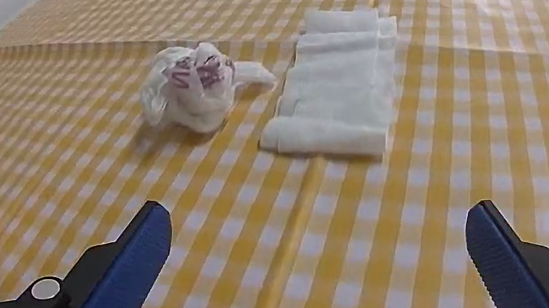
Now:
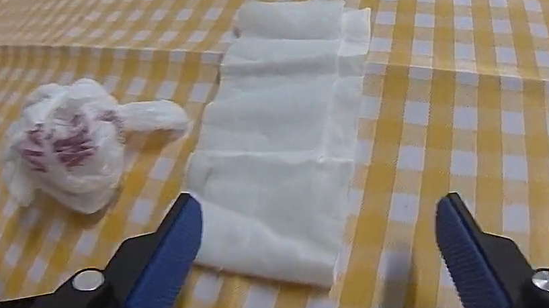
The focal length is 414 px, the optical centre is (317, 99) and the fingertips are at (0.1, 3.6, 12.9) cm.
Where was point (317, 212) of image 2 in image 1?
[373, 108]
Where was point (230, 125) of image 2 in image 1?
[306, 79]
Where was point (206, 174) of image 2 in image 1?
[295, 102]
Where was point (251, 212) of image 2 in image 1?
[329, 115]
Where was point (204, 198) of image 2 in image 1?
[295, 114]
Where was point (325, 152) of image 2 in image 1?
[374, 84]
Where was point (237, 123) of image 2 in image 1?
[311, 78]
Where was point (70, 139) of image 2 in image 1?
[209, 67]
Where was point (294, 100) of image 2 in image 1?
[350, 62]
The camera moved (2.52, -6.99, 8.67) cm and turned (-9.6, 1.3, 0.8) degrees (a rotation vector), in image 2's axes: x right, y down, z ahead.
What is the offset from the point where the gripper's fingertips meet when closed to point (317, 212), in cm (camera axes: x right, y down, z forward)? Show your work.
Same point in image 1: (373, 108)
Lens distortion: small
Without the rotation = (373, 108) rotated by (9.6, -1.3, -0.8) degrees = (364, 38)
Disparity in y = 38 - 212 = -174 px
Pixels from centre = 38 - 99 = -61 px
Depth = (focal length * move down - pixels from centre * move ahead) / disparity = (414 * (-6.99) - (-61) * 8.67) / (-174) = (-2893.86 - (-528.87)) / (-174) = -2364.99 / (-174) = 13.6 cm
Right of the camera = (x - centre x) * depth / focal length = (317 - 317) * 13.6 / 414 = 0.0 cm
Down from the camera = (y - centre y) * depth / focal length = (212 - 99) * 13.6 / 414 = 3.7 cm
From the fingertips = (right, down, depth) - fingertips = (0.0, 3.7, 13.6) - (0.1, 3.6, 12.9) = (-0.1, 0.1, 0.7) cm
Between the fingers? maybe
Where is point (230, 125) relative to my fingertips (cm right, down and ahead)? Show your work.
Same point in image 1: (306, 79)
Lens distortion: small
Without the rotation = (306, 79) rotated by (9.6, -1.3, -0.8) degrees = (295, 8)
Disparity in y = 8 - 125 = -117 px
Pixels from centre = 8 - 99 = -91 px
Depth = (focal length * move down - pixels from centre * move ahead) / disparity = (414 * (-6.99) - (-91) * 8.67) / (-117) = (-2893.86 - (-788.97)) / (-117) = -2104.89 / (-117) = 18.0 cm
Right of the camera = (x - centre x) * depth / focal length = (230 - 317) * 18.0 / 414 = -3.8 cm
Down from the camera = (y - centre y) * depth / focal length = (125 - 99) * 18.0 / 414 = 1.1 cm
From the fingertips = (right, down, depth) - fingertips = (-3.8, 1.1, 18.0) - (0.1, 3.6, 12.9) = (-3.9, -2.5, 5.1) cm
Between the fingers? no
